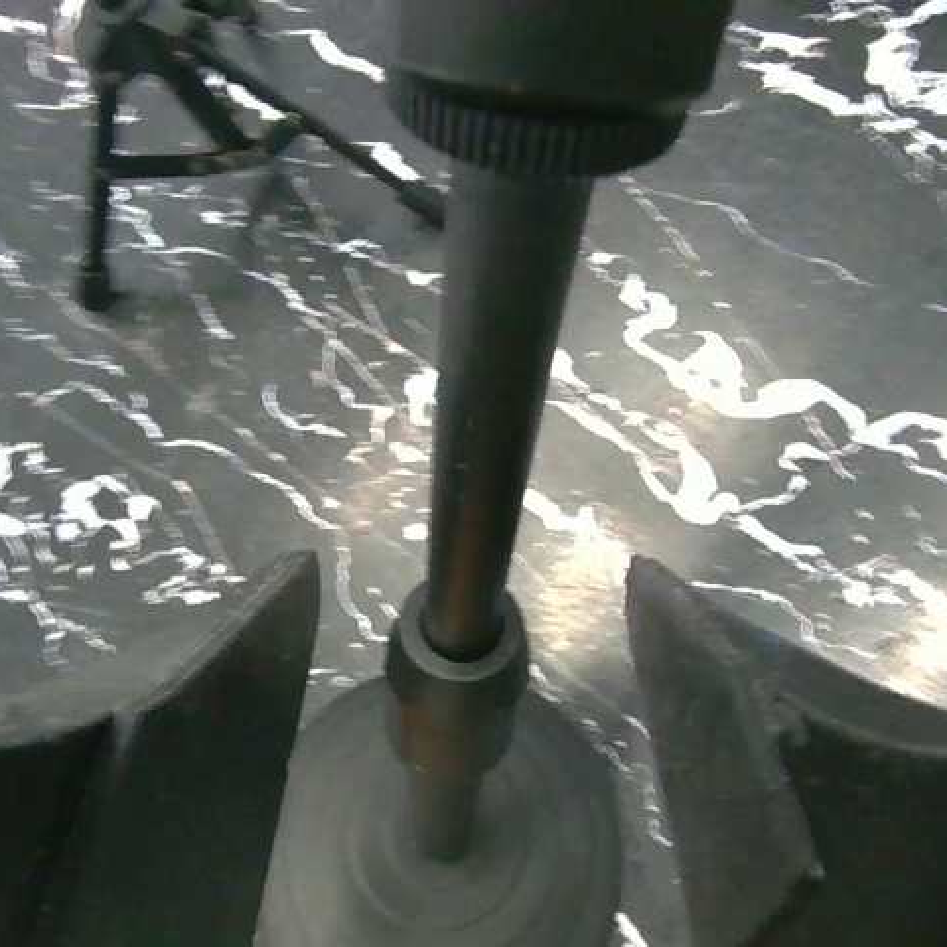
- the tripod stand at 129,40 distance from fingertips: 225 mm
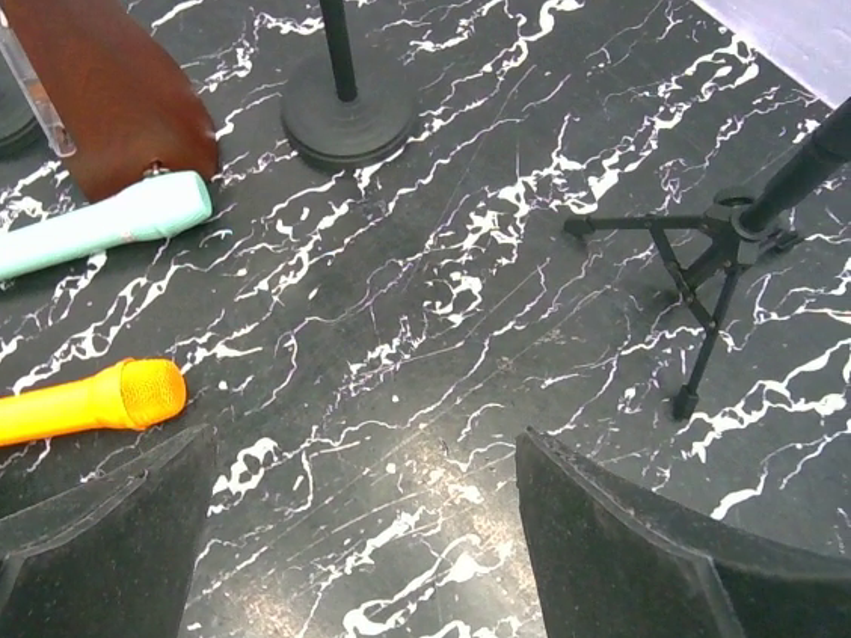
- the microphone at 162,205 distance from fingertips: 352 mm
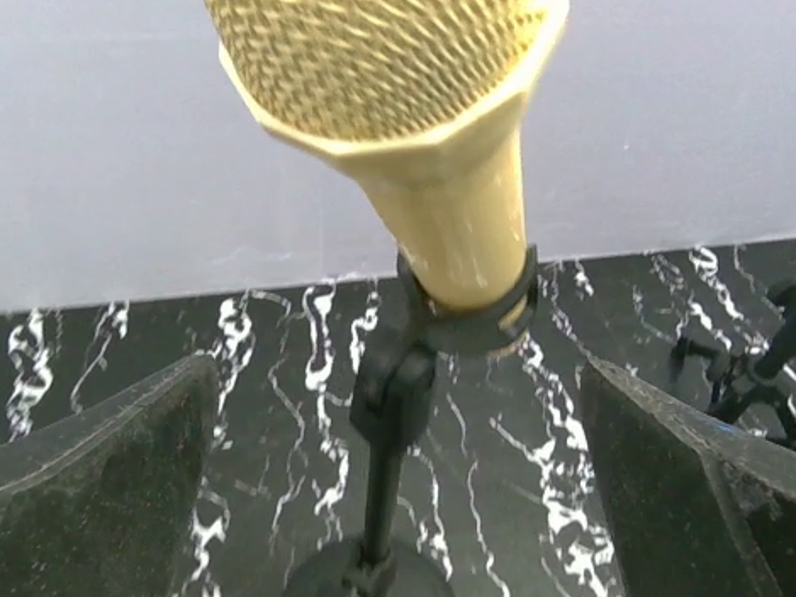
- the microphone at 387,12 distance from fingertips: 89 mm
